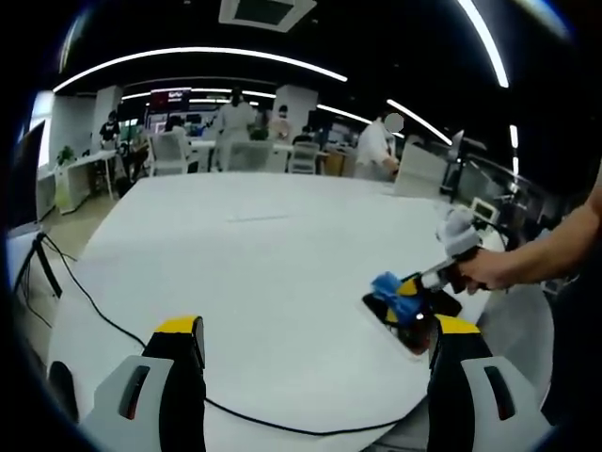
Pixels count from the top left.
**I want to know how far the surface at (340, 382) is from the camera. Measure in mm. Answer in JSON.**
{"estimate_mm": 200}

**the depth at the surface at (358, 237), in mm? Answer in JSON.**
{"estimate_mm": 597}

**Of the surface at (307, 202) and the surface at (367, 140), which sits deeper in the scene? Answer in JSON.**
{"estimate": "surface at (367, 140)"}

